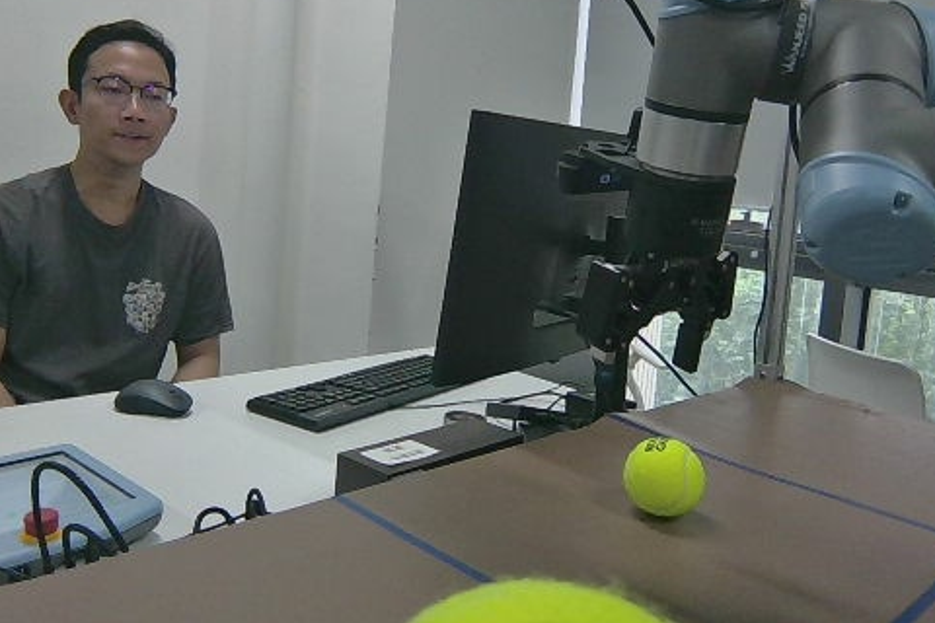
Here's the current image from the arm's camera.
estimated width of the ball @ (663, 474):
0.07 m
